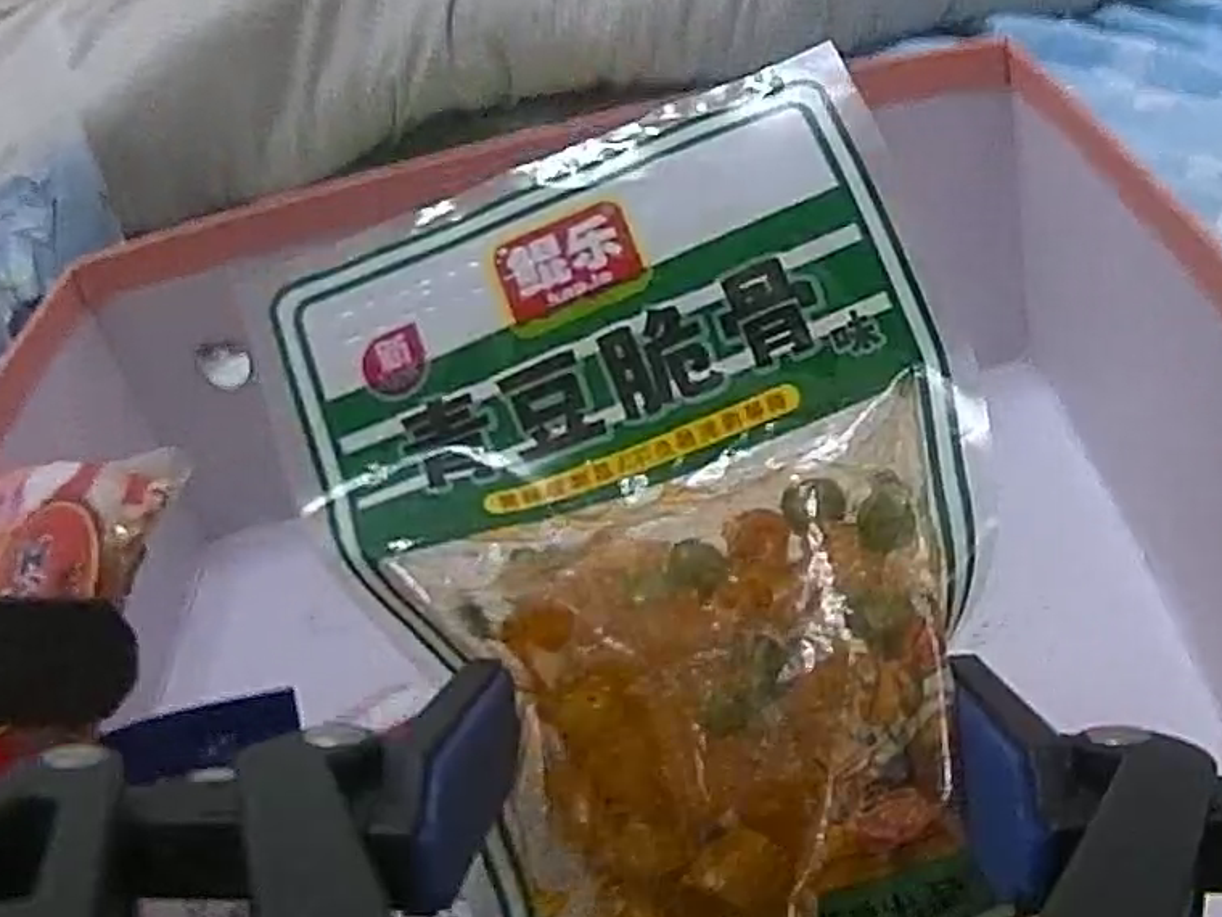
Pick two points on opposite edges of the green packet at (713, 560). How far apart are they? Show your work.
Actual size: about 7.8 cm
Opposite edges: (430, 652), (979, 475)
Apparent size = sqrt((979 - 430)^2 + (652 - 475)^2) = 577 px
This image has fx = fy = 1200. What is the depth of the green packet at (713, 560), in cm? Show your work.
Distance from the camera = focal length * actual size / apparent size = 1200 * 7.8 / 577 = 16.2 cm
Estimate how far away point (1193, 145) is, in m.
0.487
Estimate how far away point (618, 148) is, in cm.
17.2
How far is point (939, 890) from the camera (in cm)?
13.6
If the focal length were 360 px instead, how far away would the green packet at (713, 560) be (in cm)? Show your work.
Distance from the camera = focal length * actual size / apparent size = 360 * 7.8 / 577 = 4.9 cm
